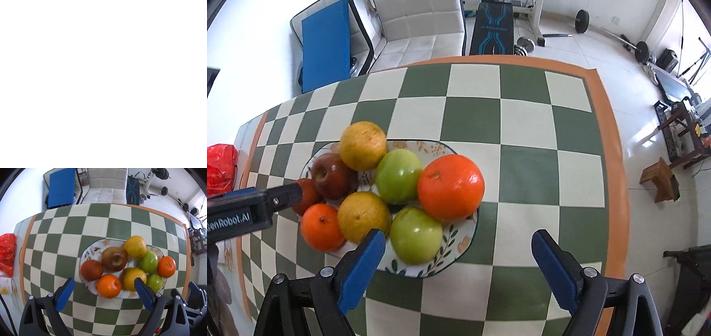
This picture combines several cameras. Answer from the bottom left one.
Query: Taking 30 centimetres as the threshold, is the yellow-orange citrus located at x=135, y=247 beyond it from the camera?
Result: no
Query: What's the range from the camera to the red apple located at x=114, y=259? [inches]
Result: 6.6 inches
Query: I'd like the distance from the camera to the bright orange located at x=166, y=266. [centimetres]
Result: 15.8 centimetres
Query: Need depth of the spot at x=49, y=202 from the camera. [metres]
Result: 0.524 metres
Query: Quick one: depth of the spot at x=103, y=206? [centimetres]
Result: 25.7 centimetres
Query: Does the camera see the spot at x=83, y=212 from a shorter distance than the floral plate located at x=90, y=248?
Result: no
